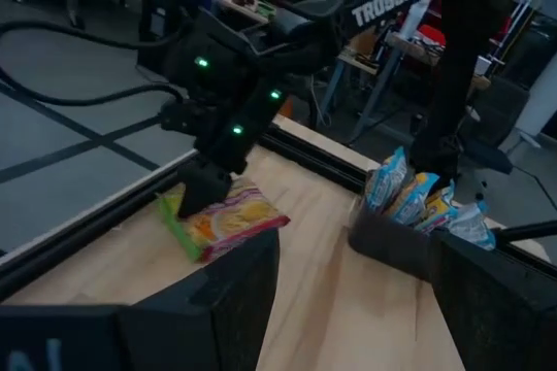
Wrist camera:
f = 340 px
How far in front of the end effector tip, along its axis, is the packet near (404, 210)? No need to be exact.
34 centimetres

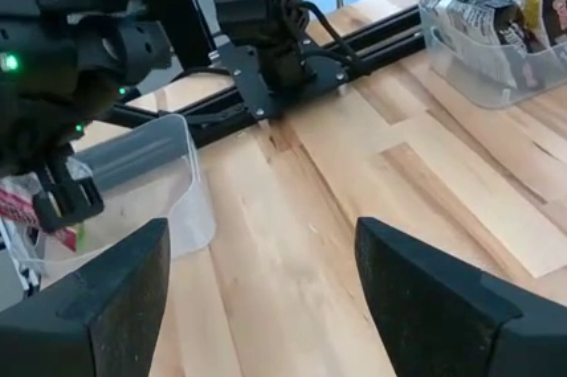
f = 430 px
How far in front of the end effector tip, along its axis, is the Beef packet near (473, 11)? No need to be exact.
31 centimetres

